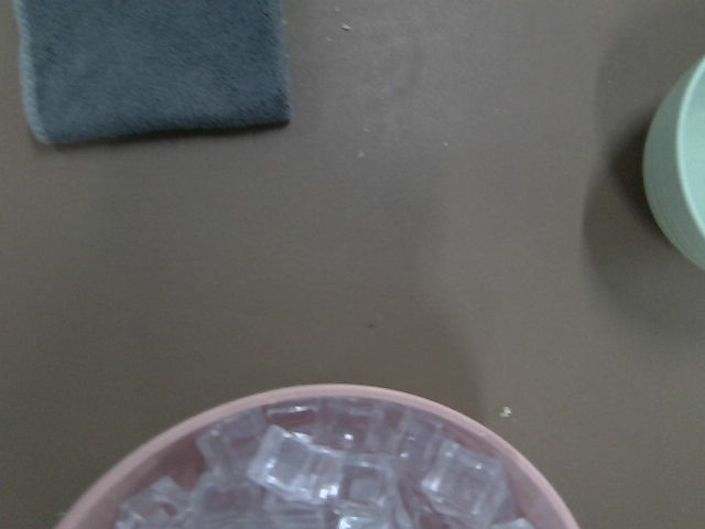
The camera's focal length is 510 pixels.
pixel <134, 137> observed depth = 255 mm
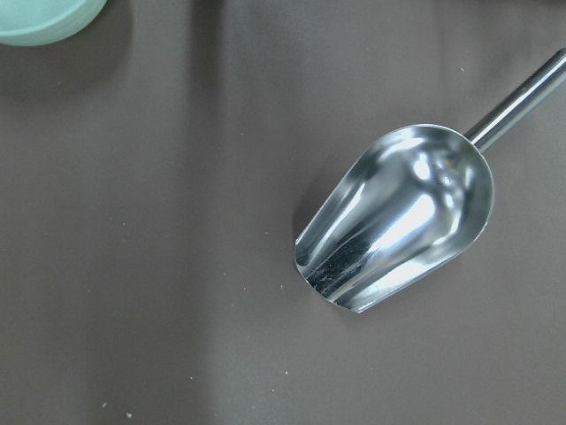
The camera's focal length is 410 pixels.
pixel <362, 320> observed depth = 315 mm
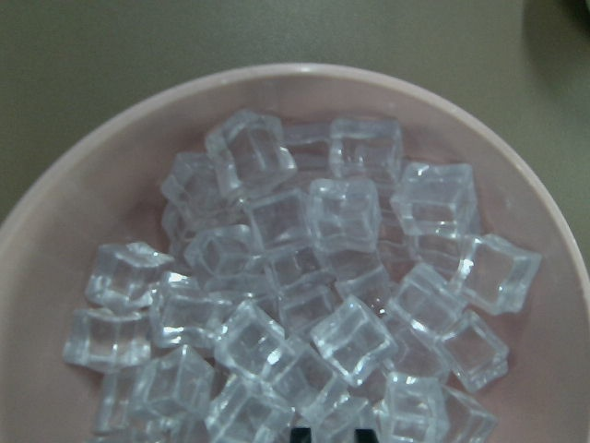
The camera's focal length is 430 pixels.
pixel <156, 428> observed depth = 158 mm
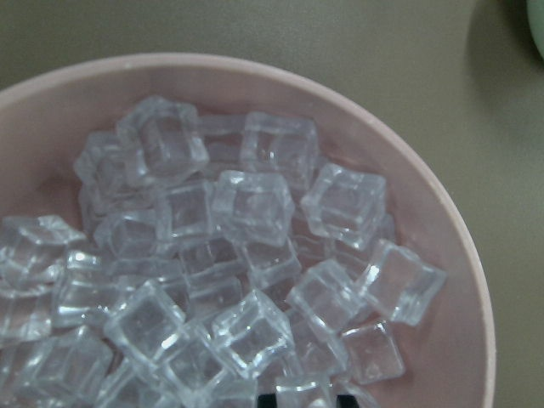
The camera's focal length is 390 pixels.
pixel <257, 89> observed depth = 136 mm
